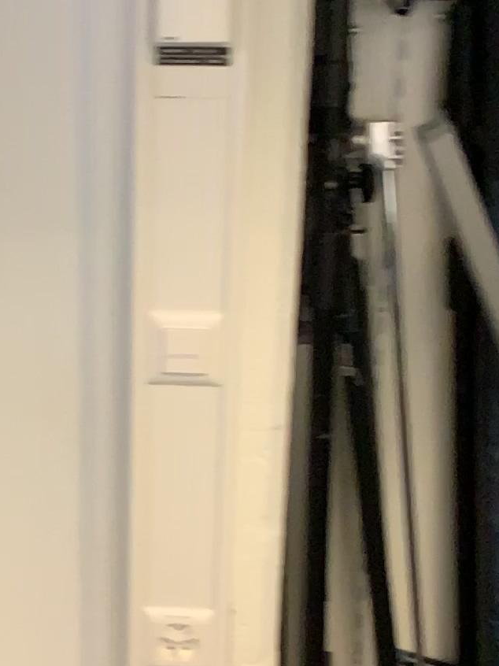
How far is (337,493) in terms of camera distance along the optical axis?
1943 mm

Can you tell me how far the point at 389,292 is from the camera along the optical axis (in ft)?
6.16

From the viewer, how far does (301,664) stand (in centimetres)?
183

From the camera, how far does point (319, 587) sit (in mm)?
1870

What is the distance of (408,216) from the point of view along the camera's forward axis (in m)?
1.84

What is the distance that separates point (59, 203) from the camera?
1.48 meters

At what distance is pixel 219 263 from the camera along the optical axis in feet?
4.66

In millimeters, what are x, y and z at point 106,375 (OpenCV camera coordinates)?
(-176, 52, 1542)

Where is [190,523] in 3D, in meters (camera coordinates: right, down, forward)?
(-0.07, 0.23, 1.52)

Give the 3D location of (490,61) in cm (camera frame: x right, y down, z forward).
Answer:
(31, -35, 163)

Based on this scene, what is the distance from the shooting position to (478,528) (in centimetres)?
186

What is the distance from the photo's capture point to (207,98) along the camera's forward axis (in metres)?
1.36
